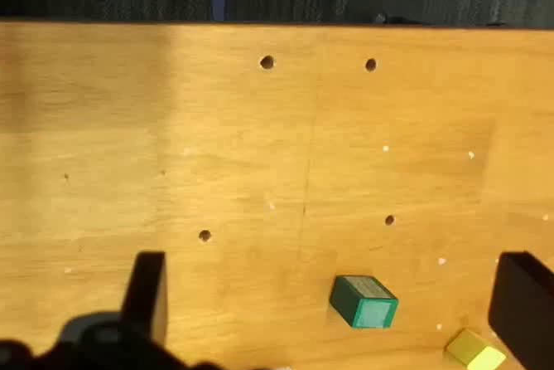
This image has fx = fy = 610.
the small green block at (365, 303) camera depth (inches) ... 19.2
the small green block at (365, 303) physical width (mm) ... 57
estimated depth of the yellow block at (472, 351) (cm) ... 58.3
